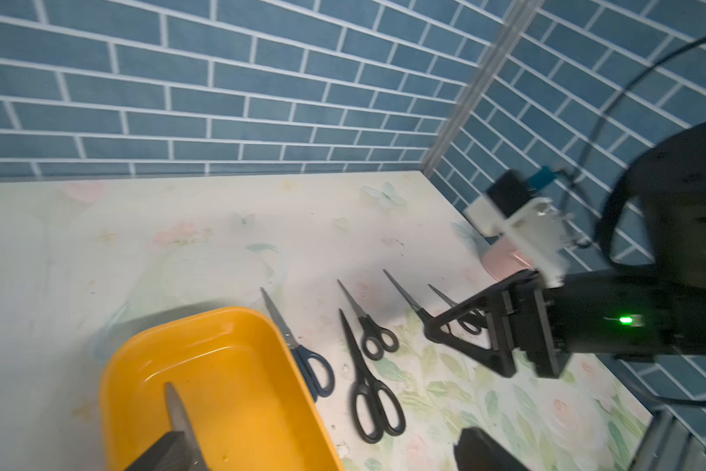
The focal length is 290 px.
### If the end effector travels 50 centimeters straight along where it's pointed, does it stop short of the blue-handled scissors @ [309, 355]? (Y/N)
N

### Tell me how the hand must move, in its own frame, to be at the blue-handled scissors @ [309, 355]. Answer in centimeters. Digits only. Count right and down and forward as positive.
[-1.7, 18.0, 22.6]

